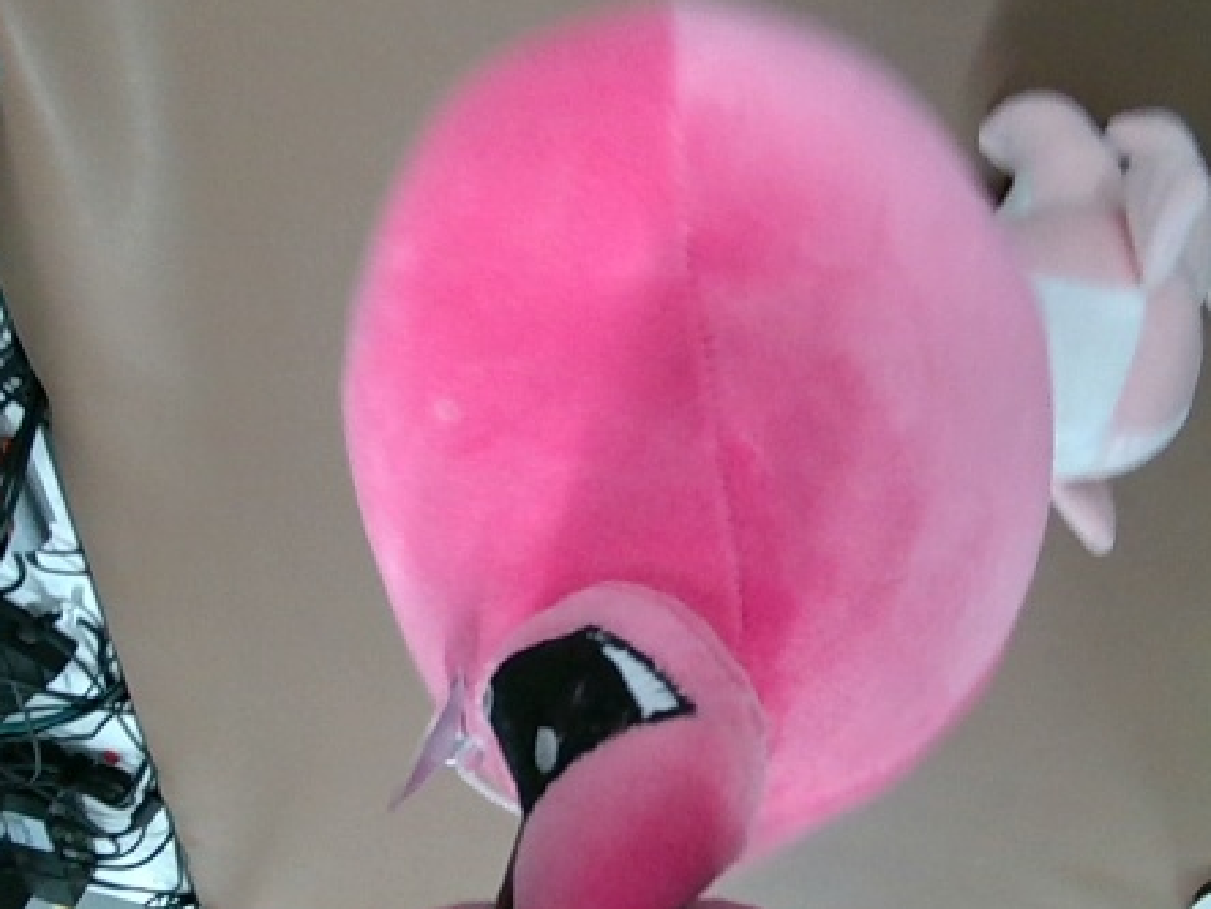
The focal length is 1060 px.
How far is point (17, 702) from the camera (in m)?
0.937
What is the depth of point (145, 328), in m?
0.635
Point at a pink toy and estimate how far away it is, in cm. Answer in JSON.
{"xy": [699, 397], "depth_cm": 17.8}
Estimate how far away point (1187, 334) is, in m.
0.372
